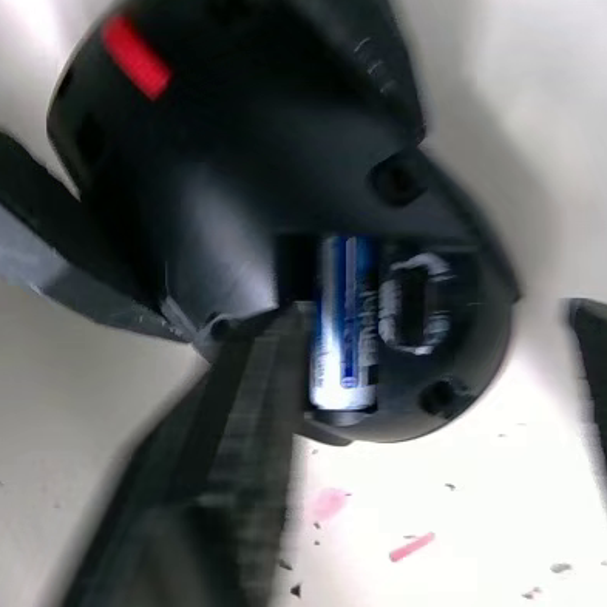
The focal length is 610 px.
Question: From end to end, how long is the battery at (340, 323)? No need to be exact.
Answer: Estimated 0.04 m.

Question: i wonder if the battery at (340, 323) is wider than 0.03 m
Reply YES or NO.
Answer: NO

